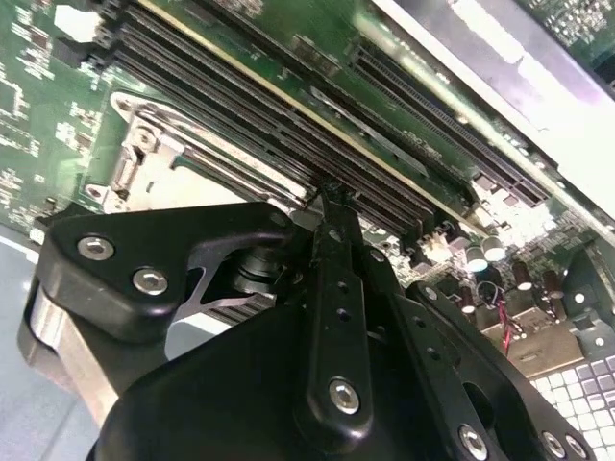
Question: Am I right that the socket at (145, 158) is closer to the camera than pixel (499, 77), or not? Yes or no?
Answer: No.

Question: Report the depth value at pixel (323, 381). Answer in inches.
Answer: Approximately 2.5 in.

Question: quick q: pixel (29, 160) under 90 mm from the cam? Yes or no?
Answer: No.

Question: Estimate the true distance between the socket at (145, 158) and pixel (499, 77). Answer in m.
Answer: Approximately 0.136 m.

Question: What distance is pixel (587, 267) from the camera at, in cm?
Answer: Approximately 16.4 cm.

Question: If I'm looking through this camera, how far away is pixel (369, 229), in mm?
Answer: Approximately 173 mm.

